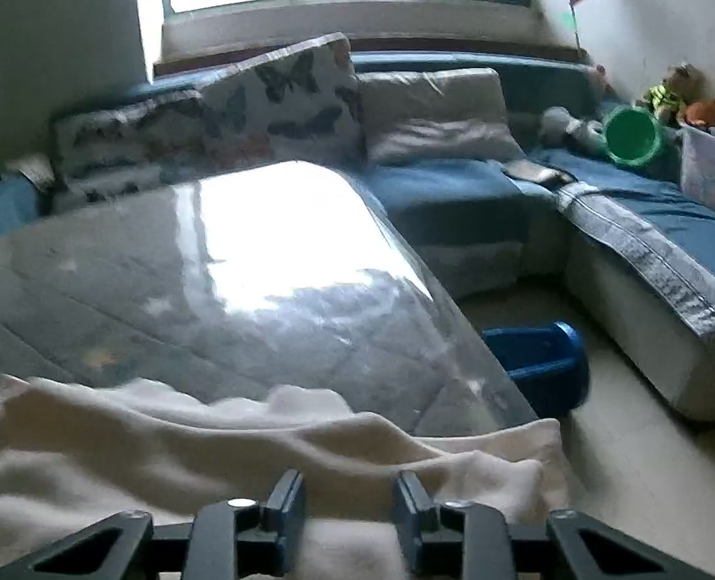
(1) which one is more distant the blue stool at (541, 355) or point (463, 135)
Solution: Point (463, 135).
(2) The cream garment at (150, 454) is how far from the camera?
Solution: Approximately 137 millimeters.
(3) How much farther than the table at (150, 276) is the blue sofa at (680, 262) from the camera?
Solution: Approximately 616 millimeters.
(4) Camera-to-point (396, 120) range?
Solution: Approximately 1695 millimeters.
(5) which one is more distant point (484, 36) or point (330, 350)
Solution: Point (484, 36).
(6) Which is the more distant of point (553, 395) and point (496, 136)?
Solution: Point (496, 136).
